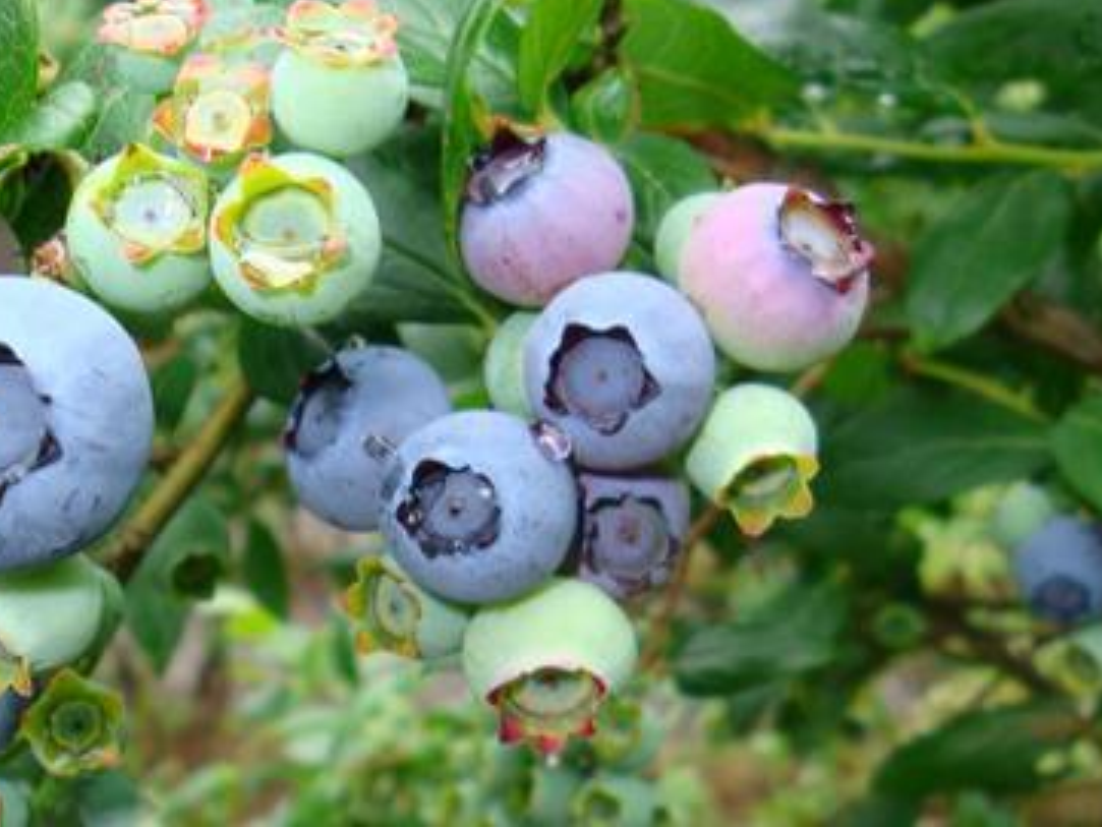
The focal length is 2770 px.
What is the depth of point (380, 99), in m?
0.171
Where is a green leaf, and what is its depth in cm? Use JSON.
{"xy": [465, 90], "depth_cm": 17.9}
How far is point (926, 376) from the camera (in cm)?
27.1
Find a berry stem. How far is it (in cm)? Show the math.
Pixel: (178, 480)
Edge pixels: (114, 572), (248, 386)
Span in pixels = √((248 − 114)² + (572 − 386)²) = 229 px
Actual span ≈ 1.7 cm
Distance from the camera = focal length × actual span / span in pixels = 2770 × 1.7 / 229 = 20.6 cm
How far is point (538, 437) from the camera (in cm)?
16.9
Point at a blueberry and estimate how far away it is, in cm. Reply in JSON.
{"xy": [4, 422], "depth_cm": 15.4}
